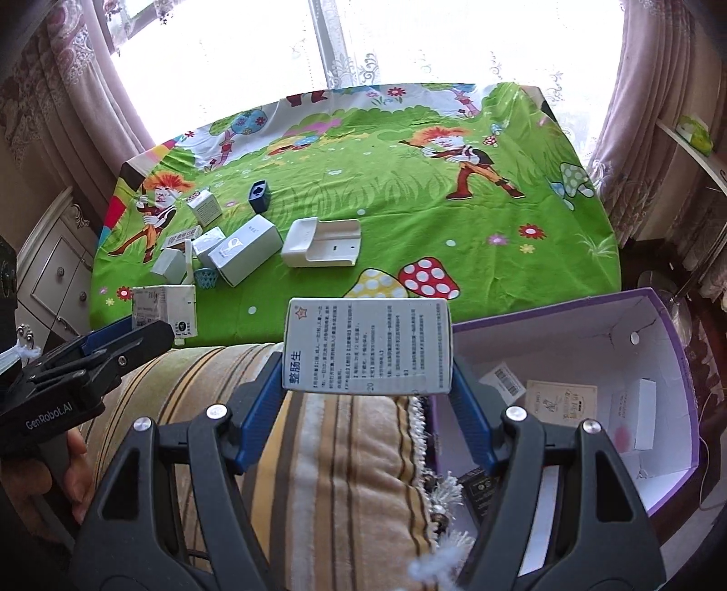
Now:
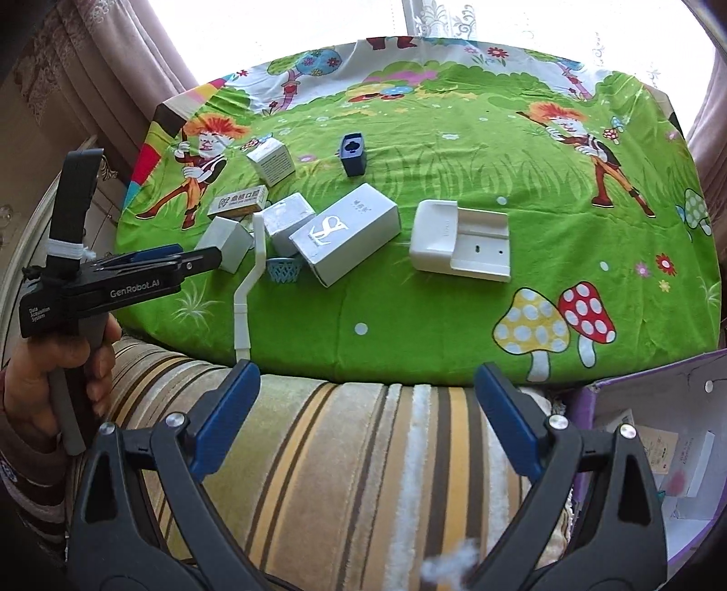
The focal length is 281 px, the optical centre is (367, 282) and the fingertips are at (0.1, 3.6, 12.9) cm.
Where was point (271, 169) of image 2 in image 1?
[204, 213]
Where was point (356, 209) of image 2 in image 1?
[249, 232]
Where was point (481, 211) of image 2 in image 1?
[339, 221]
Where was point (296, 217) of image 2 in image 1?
[214, 242]
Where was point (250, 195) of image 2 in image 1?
[189, 233]
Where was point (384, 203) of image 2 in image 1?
[267, 225]
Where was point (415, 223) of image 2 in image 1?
[287, 236]
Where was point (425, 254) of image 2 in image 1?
[289, 254]
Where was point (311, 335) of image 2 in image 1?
[222, 319]
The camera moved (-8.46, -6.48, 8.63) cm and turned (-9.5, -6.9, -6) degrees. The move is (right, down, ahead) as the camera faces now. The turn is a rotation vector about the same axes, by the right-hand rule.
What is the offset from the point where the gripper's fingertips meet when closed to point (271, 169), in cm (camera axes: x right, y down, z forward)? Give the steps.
Same point in image 1: (204, 213)
Lens distortion: too large to triangulate
Depth ≈ 30.0 cm
Right of the camera ≈ -11.5 cm
Down from the camera ≈ -13.4 cm
Offset = (right, down, depth) - fingertips = (-11.5, -13.4, 30.0) - (0.1, 3.6, 12.9) = (-11.6, -17.0, 17.1) cm
Between the fingers? no
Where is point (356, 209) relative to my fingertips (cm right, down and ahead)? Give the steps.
Same point in image 1: (249, 232)
Lens distortion: too large to triangulate
Depth ≈ 22.1 cm
Right of the camera ≈ -0.9 cm
Down from the camera ≈ -5.9 cm
Offset = (right, down, depth) - fingertips = (-0.9, -5.9, 22.1) - (0.1, 3.6, 12.9) = (-1.0, -9.5, 9.2) cm
Between the fingers? no
